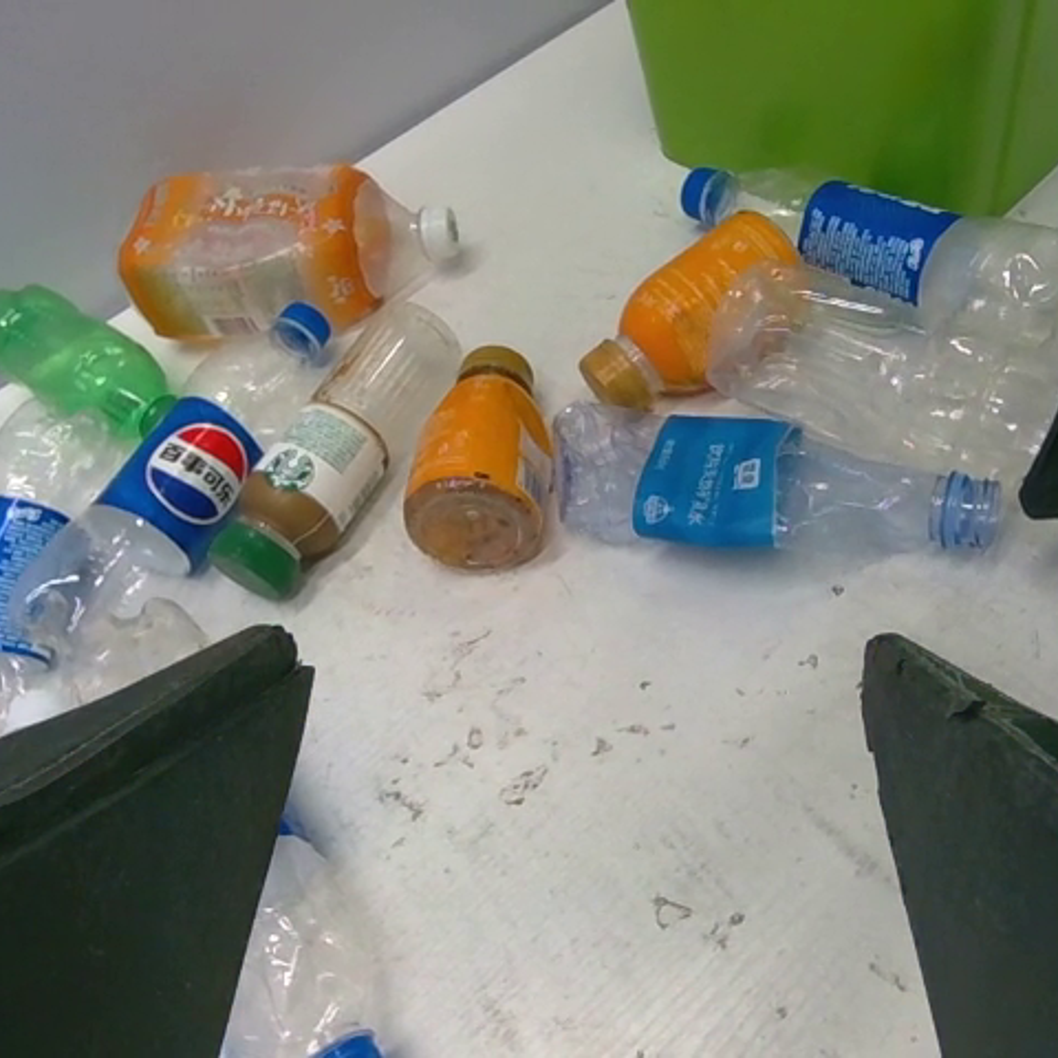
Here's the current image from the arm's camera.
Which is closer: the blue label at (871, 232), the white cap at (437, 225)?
blue label
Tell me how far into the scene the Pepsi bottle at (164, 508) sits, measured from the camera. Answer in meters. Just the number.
0.460
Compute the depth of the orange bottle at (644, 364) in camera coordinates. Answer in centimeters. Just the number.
47.4
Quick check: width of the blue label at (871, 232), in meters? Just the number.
0.044
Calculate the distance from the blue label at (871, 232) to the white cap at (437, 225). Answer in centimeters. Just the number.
25.9
